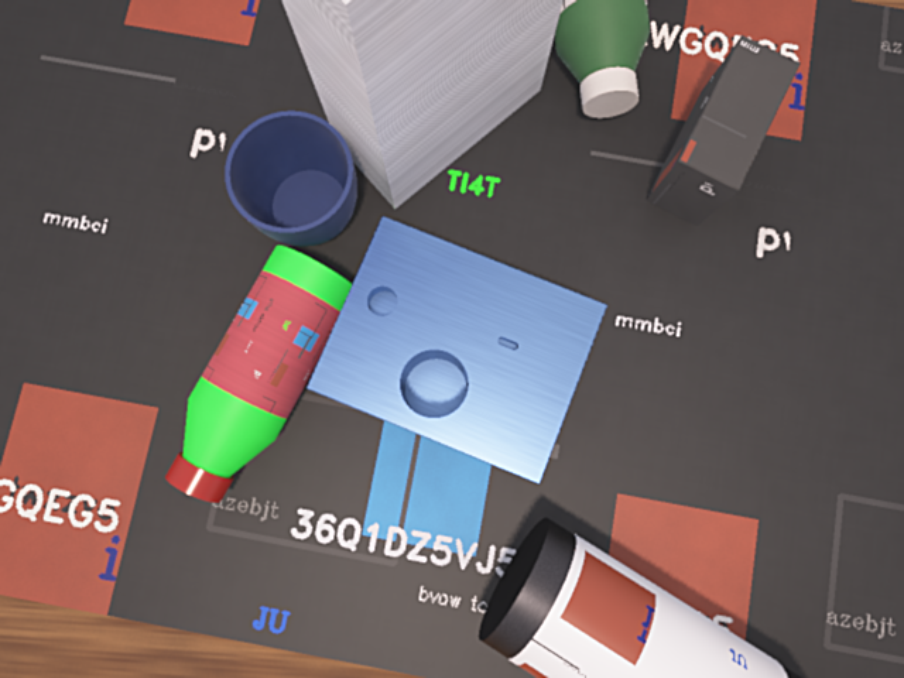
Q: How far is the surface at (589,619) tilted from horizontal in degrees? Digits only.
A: 11
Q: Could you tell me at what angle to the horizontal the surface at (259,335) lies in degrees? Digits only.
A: 5
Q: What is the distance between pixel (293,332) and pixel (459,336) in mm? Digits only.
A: 83
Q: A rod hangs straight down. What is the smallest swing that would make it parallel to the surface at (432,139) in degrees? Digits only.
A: 0
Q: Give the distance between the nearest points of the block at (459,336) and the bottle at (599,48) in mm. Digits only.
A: 108
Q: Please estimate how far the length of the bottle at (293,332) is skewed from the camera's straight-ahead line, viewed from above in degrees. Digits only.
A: 27
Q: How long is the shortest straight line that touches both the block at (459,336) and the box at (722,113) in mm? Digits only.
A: 83
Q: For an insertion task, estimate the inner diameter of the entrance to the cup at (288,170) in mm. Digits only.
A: 59
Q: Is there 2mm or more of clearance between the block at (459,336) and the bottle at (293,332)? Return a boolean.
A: true
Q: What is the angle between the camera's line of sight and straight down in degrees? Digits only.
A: 9
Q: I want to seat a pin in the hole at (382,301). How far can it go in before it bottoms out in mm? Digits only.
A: 11
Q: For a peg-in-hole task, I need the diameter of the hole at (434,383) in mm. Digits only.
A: 32
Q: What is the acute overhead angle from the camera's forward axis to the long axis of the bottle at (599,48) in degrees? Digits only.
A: 5
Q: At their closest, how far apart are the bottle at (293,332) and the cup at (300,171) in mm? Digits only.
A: 3
